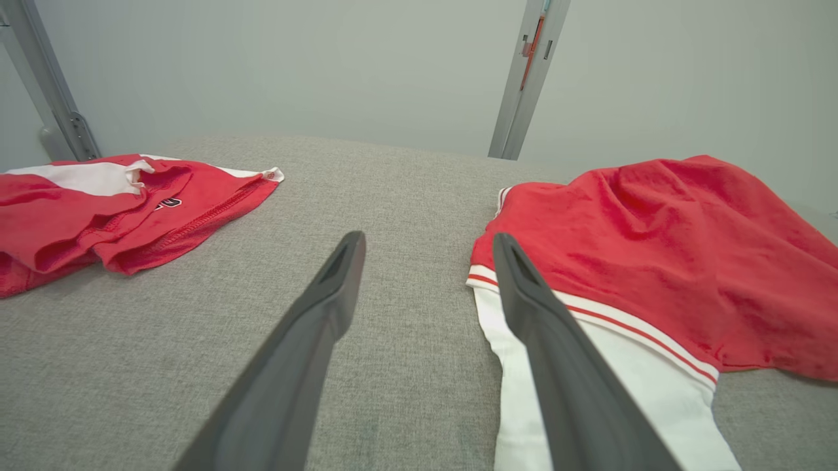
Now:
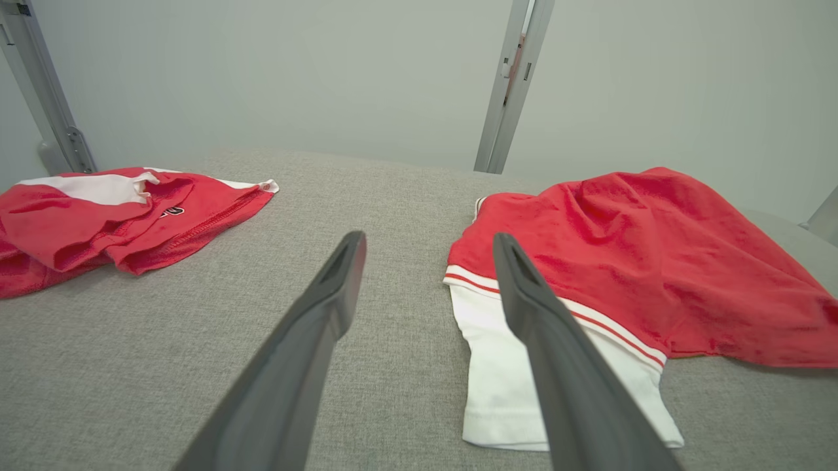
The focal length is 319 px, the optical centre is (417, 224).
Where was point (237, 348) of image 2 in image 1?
[237, 361]
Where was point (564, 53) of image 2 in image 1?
[588, 30]
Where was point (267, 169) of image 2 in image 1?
[271, 156]
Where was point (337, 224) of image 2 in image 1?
[347, 217]
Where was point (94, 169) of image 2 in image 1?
[98, 155]
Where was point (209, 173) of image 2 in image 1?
[209, 161]
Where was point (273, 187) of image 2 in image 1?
[278, 175]
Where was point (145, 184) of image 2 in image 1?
[140, 173]
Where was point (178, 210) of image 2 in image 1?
[175, 202]
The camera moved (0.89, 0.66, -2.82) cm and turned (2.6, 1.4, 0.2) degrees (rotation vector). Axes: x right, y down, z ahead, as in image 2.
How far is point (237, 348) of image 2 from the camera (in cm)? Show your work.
Match in image 1: (237, 361)
Lens distortion: small
Corrected for the turn = (237, 361) rotated by (-2.6, -1.4, -0.2) degrees = (223, 381)
Disparity in y = 381 − 348 = 33 px
Pixels from centre = 381 − 224 = 157 px
Depth = (focal length × move down − pixels from centre × move ahead) ÷ disparity = (319 × 0.66 − 157 × (-2.82)) ÷ 33 = (210.54 − (-442.74)) ÷ 33 = 653.28 ÷ 33 = 19.8 cm
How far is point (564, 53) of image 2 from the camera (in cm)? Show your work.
Match in image 1: (588, 30)
Lens distortion: small
Corrected for the turn = (588, 30) rotated by (-2.6, -1.4, -0.2) degrees = (573, 51)
Disparity in x = 573 − 564 = 9 px, too small to triangulate
Depth ≈ 65.6 cm
